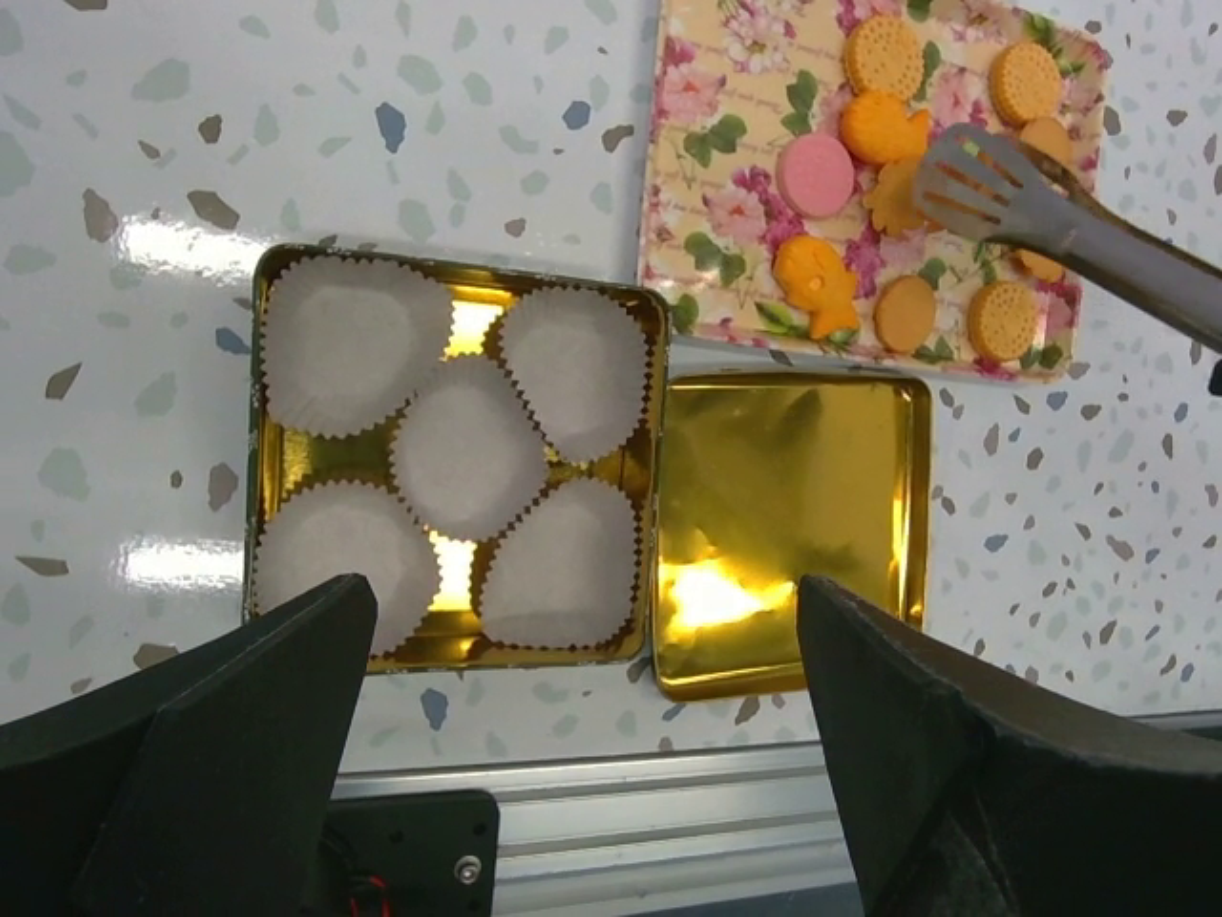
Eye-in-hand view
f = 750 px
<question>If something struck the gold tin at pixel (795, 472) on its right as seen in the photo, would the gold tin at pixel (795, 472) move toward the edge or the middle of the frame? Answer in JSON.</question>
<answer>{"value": "the middle"}</answer>
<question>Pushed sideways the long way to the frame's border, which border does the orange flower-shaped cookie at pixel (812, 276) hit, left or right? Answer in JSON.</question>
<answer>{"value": "left"}</answer>
